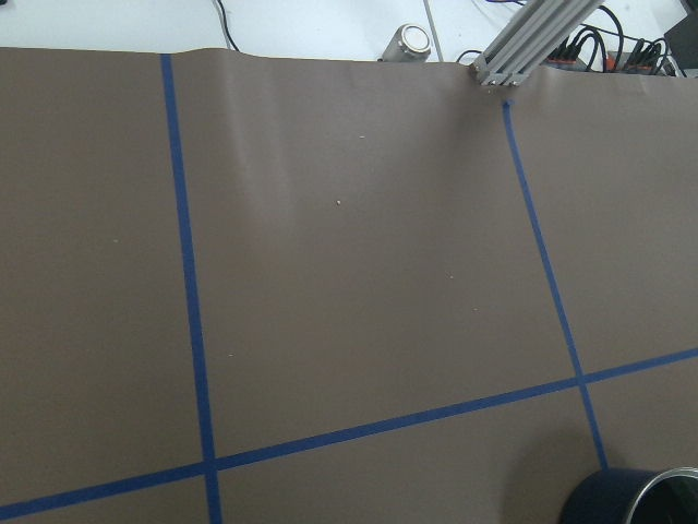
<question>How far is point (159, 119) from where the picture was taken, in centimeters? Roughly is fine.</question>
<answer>approximately 49 centimeters</answer>
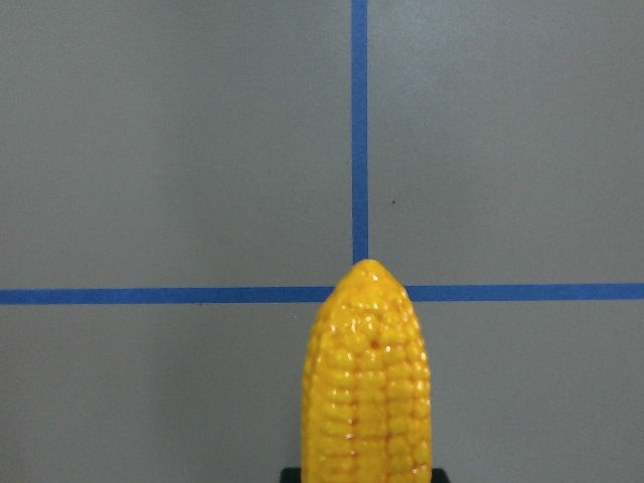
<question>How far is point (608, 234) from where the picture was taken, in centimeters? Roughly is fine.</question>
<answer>approximately 28 centimeters</answer>
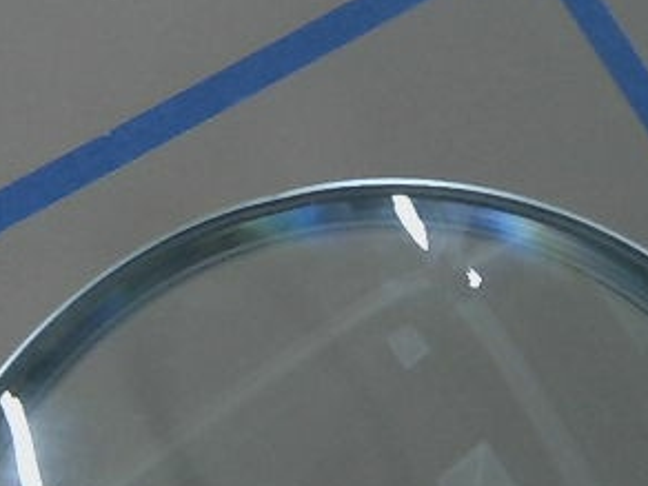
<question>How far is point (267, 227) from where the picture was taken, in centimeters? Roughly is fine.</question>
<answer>approximately 22 centimeters</answer>
